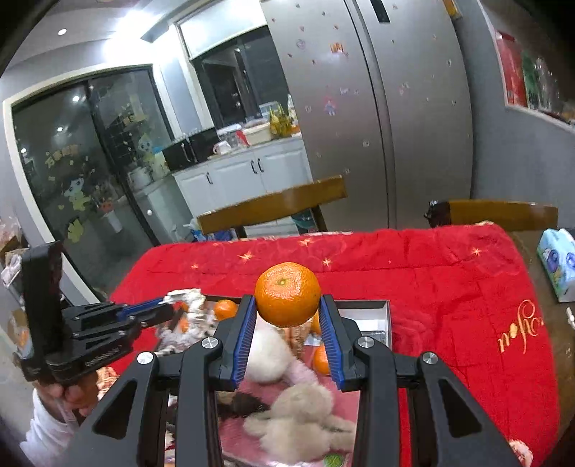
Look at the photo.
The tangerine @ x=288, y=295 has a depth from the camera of 11.0 cm.
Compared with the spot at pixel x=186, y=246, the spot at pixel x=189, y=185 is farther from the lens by 128.8 cm.
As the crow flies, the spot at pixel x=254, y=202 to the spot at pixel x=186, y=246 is 26.5 cm.
